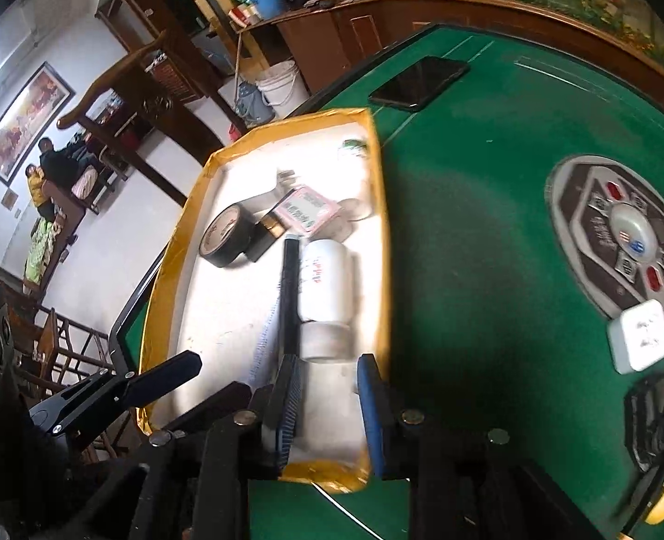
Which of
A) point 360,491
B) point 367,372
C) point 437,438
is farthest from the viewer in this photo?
point 360,491

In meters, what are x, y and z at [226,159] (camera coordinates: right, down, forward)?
(-0.117, -0.127, 0.289)

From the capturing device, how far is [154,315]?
20.5 centimetres

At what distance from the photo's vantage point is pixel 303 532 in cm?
13.0

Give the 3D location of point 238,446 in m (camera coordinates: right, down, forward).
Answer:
(-0.024, 0.045, 0.061)

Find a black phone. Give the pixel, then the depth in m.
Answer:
(418, 87), 0.286 m

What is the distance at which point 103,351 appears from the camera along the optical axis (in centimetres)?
129.6

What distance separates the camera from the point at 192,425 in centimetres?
10.0

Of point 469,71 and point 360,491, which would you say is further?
point 469,71

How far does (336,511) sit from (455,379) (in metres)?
0.12

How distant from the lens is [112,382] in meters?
0.12

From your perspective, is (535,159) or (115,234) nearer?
(535,159)

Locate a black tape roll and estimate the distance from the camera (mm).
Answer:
(228, 238), 213 mm

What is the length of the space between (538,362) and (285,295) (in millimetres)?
174

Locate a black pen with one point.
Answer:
(290, 296)

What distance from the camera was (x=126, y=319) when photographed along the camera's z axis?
27.0 cm

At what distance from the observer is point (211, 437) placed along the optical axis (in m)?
0.06

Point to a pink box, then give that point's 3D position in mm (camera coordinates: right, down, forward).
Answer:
(305,210), at (-19, -43, 203)

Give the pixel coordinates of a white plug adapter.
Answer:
(637, 335)

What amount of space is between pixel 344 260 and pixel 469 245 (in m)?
0.09

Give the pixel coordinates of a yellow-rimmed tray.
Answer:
(379, 235)

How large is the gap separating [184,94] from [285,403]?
13.952 feet

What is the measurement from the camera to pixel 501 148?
0.718ft
